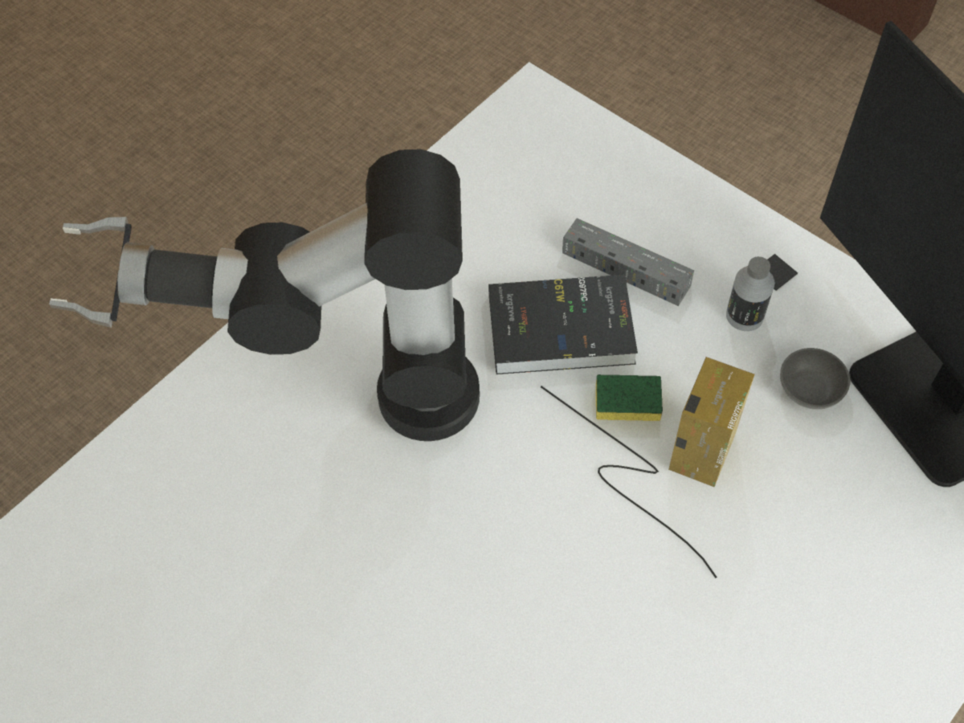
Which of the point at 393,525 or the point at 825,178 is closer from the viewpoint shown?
the point at 393,525

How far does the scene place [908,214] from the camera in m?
1.617

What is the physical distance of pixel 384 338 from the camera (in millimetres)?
1651

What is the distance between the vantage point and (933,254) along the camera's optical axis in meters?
1.602

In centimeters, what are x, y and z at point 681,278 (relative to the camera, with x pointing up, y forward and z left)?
(12.1, 181.8, -29.1)

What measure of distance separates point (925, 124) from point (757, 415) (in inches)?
18.00

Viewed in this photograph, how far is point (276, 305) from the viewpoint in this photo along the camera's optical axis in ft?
4.676

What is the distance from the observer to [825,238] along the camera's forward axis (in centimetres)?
276.0

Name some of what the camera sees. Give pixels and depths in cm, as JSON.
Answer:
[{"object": "bottle", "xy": [750, 295], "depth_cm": 174.2}]

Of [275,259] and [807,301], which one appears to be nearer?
[275,259]

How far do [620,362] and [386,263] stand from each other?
51.0cm

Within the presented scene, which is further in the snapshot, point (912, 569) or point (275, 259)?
point (912, 569)

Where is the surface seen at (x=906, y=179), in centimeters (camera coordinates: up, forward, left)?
(23.2, 158.9, -54.0)

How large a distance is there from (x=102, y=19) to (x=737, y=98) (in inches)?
63.07

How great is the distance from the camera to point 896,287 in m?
1.712

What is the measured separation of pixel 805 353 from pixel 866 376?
0.091m

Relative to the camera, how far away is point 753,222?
6.302 ft

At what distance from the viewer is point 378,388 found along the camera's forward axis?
5.699ft
